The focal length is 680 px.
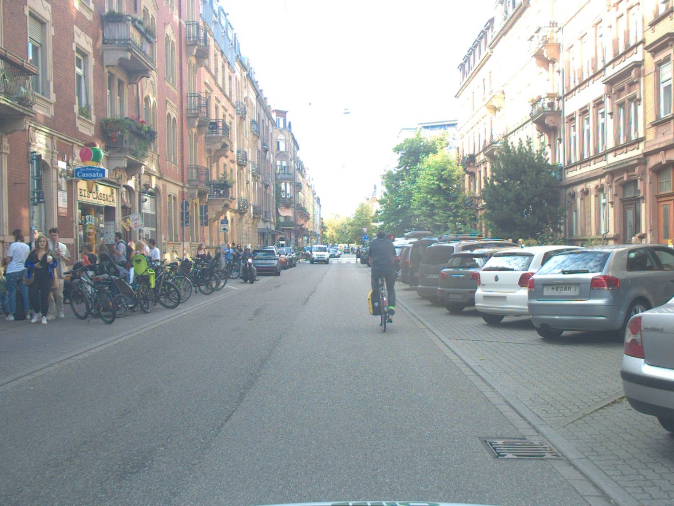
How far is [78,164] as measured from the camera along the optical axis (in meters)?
20.7

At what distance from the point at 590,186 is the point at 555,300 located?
80.0ft

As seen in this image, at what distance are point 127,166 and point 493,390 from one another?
19.0 meters

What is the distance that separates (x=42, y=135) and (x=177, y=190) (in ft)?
49.7

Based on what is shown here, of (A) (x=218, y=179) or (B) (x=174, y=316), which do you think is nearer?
(B) (x=174, y=316)

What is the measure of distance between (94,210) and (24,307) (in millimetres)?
9293

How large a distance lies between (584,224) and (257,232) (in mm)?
36573

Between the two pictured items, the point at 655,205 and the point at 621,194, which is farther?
the point at 621,194

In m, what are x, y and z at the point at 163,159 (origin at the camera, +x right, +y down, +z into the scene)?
(-7.80, -4.02, 30.71)

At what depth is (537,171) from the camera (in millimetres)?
34741

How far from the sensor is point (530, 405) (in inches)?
261

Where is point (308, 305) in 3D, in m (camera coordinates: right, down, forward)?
(-0.76, 1.35, 18.62)

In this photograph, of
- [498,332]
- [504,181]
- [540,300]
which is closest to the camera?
[540,300]

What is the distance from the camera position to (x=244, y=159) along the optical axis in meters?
55.5

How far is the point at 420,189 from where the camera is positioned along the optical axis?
61.6 m

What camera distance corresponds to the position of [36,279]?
1329 cm

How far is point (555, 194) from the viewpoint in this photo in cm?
3524

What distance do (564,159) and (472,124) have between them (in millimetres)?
24929

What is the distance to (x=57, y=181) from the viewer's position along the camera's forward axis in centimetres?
1914

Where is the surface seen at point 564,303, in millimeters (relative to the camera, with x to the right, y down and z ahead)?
(3424, 724, 10168)

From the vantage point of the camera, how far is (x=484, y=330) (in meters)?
12.4

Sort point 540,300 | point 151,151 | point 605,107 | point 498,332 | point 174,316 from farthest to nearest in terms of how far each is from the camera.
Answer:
point 605,107 → point 151,151 → point 174,316 → point 498,332 → point 540,300

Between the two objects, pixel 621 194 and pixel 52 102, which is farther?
pixel 621 194
